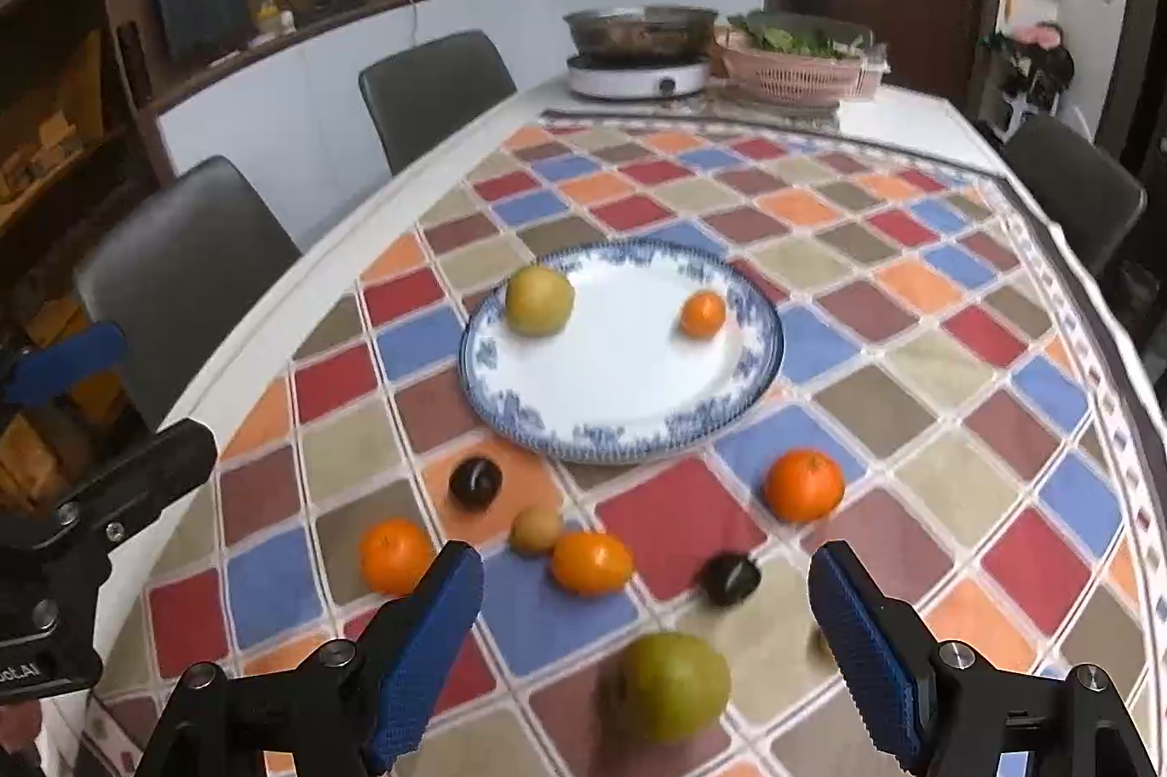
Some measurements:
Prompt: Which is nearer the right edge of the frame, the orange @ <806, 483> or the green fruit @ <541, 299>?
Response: the orange

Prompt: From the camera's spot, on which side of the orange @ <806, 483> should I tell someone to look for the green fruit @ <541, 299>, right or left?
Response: left

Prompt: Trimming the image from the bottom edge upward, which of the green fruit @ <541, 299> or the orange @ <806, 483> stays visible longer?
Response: the green fruit

